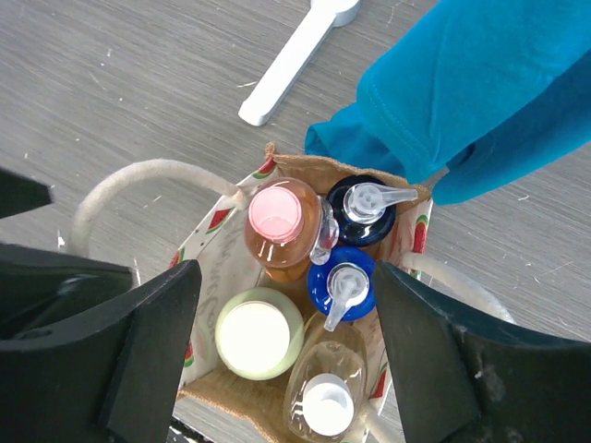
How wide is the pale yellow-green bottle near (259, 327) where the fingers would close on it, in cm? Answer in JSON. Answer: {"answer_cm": 6.1}
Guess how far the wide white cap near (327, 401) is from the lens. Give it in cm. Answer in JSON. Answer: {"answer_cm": 21.1}
